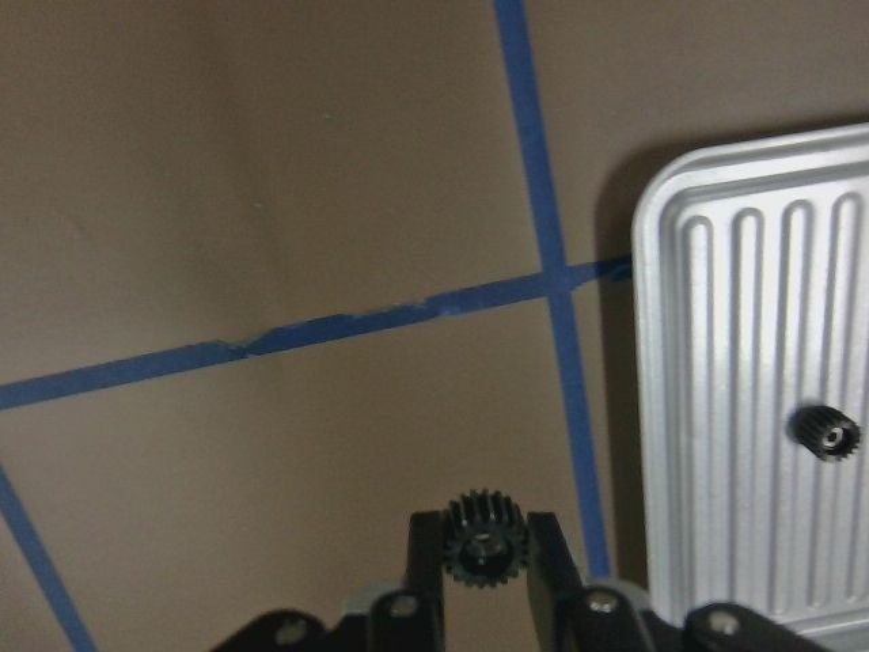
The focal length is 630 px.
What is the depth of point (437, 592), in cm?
11.7
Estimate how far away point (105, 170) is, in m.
0.22
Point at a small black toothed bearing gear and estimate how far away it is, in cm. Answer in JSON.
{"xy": [824, 431], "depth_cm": 26.3}
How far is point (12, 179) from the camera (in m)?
0.22
